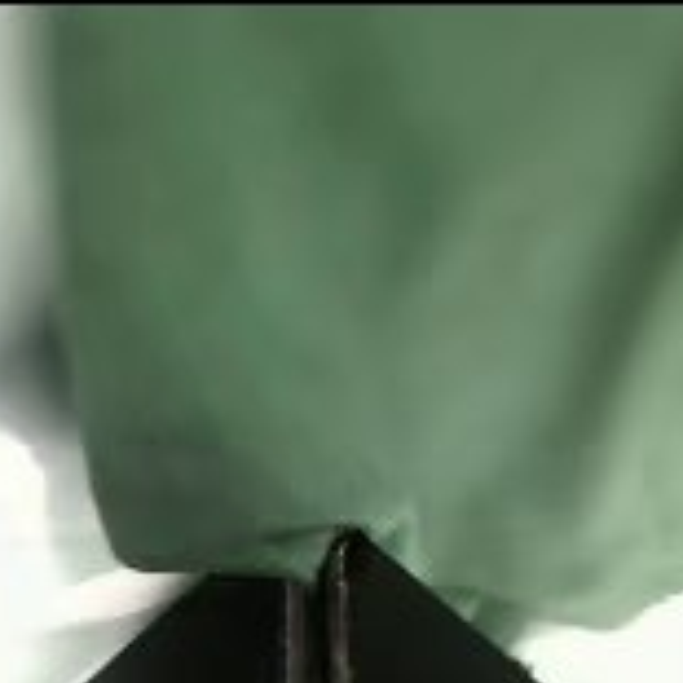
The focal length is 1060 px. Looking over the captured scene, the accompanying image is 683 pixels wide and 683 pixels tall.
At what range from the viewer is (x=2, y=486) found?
0.16 m

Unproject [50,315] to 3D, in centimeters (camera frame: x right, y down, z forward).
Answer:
(-4.1, -0.4, 15.0)

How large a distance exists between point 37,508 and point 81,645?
0.04m

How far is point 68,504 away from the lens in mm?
173

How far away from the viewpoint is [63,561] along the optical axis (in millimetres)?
179

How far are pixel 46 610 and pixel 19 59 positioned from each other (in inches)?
3.89

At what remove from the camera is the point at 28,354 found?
0.497 ft

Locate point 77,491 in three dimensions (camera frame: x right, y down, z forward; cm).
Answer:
(-4.3, 2.5, 17.2)

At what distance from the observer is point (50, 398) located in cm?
15.8

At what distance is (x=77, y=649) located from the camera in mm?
195

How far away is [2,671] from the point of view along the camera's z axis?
7.25 inches

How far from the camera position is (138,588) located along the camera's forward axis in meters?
0.20

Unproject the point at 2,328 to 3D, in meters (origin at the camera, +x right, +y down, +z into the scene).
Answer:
(-0.047, -0.002, 0.146)

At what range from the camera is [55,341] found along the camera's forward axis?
0.504 feet
